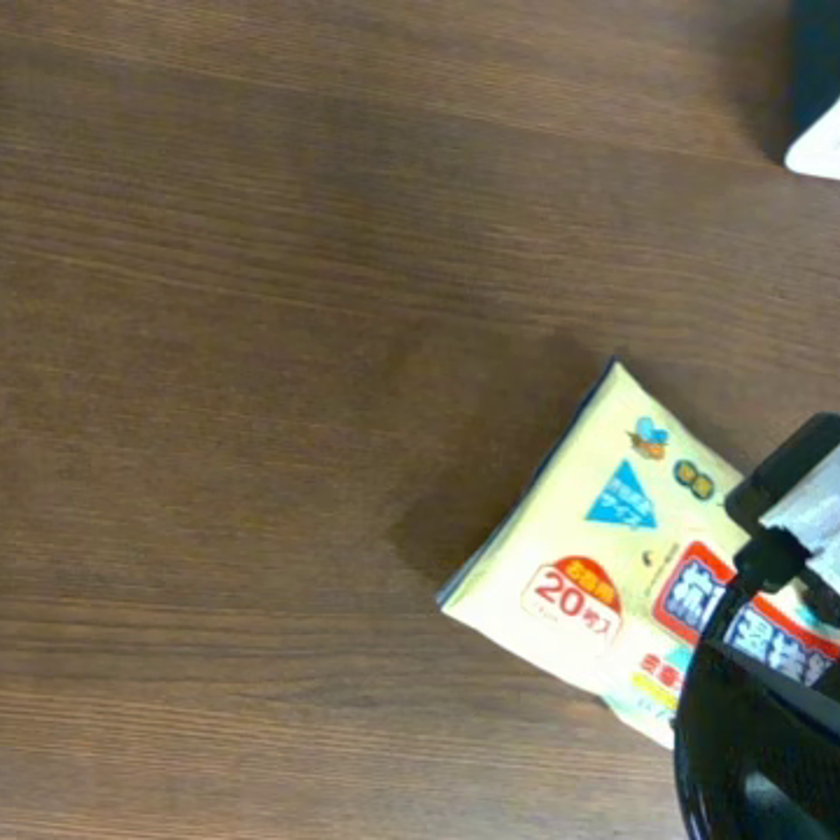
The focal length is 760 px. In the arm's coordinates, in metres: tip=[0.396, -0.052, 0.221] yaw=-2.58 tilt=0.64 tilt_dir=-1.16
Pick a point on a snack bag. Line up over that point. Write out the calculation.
Snack bag: pixel (591, 582)
Going straight down, the gripper lands at: (251, 597)
Offset right in the image: about 0.140 m
Offset up in the image: about 0.008 m
Image right, in the arm's axes = (cos(yaw), sin(yaw)) = (cos(-2.58), sin(-2.58)) = (-0.846, -0.533)
Image up, in the arm's axes = (-sin(yaw), cos(yaw)) = (0.533, -0.846)
Move = offset right * image right + offset up * image up = 0.140 * (-0.846, -0.533) + 0.008 * (0.533, -0.846) = (-0.114, -0.081) m
New position = tip + move = (0.396, -0.052) + (-0.114, -0.081) = (0.282, -0.133) m
Distance to move = sqrt((-0.114)^2 + (-0.081)^2) = 0.140 m
Lined up before moving (within 0.02 m)? 0.140 >= 0.02, so no
